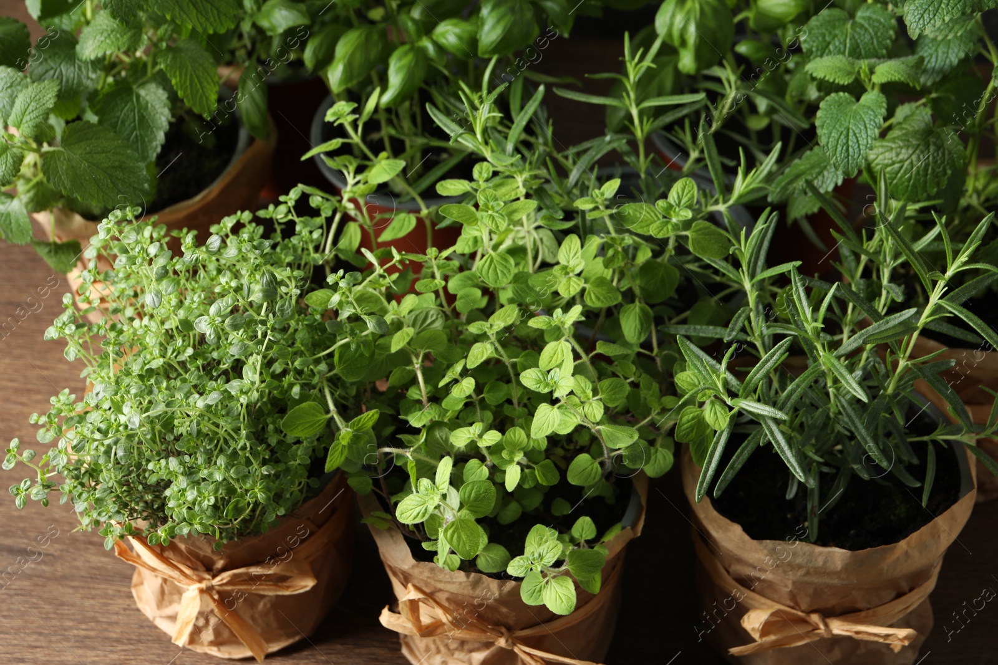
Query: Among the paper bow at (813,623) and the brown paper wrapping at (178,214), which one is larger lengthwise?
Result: Looking at the paper bow at (813,623) and the brown paper wrapping at (178,214), the one that is larger in reality is the brown paper wrapping.
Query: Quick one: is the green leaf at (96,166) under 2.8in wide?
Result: yes
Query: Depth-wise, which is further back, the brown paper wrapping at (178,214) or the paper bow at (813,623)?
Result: Checking the brown paper wrapping at (178,214) against the paper bow at (813,623), the farther from the camera turns out to be the brown paper wrapping.
